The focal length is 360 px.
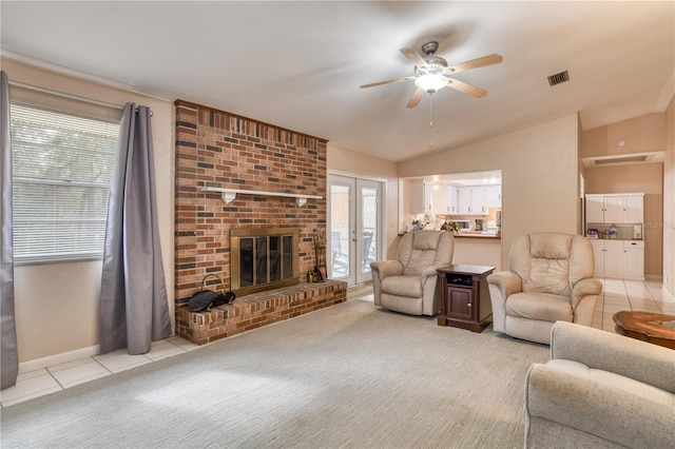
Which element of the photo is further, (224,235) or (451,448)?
(224,235)

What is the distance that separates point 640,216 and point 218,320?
8769mm

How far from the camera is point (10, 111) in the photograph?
9.05 feet

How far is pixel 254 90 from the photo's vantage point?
3686mm

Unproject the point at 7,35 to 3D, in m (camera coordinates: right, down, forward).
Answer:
(-2.29, -1.32, 2.47)

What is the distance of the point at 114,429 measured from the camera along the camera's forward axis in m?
2.13

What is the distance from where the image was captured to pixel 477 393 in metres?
2.57

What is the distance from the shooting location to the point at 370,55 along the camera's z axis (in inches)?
124

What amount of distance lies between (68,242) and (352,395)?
2781 mm

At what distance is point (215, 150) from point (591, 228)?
8.61m

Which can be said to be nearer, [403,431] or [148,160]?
[403,431]

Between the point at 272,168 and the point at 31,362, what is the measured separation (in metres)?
3.15

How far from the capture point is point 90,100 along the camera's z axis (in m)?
3.19

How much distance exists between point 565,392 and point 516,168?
552 cm

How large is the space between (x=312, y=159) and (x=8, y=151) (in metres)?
3.51

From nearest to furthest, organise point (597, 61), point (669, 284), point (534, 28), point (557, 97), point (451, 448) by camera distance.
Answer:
point (451, 448) < point (534, 28) < point (597, 61) < point (557, 97) < point (669, 284)

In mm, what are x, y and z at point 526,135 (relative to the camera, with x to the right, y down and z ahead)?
(3277, -1542, 6148)

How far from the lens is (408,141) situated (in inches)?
241

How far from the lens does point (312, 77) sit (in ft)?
11.6

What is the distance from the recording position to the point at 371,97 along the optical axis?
4.15m

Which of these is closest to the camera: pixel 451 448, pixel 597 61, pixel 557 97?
pixel 451 448

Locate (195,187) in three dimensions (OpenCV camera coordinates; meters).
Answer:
(-1.56, -0.41, 3.91)

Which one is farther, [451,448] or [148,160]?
[148,160]
